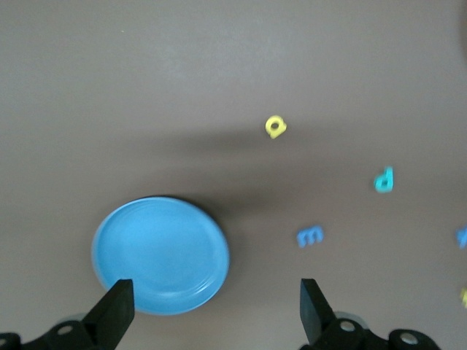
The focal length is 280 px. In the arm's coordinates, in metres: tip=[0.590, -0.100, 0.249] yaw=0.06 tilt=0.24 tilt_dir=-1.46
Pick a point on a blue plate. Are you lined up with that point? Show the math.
Blue plate: pixel (159, 242)
Where the gripper would land: (225, 165)
Gap right in the image ≈ -0.105 m
Gap up in the image ≈ -0.117 m
Image right, in the arm's axes = (cos(yaw), sin(yaw)) = (cos(0.06), sin(0.06)) = (0.998, 0.060)
Image up, in the arm's axes = (-sin(yaw), cos(yaw)) = (-0.060, 0.998)
Move = gap right × image right + gap up × image up = -0.105 × (0.998, 0.060) + (-0.117) × (-0.060, 0.998) = (-0.098, -0.123) m
Goal = tip + move = (0.590, -0.100) + (-0.098, -0.123) = (0.492, -0.223) m
Length of the move = √((-0.098)² + (-0.123)²) = 0.157 m
Lined up (within 0.02 m)? 0.157 ≥ 0.02, so no
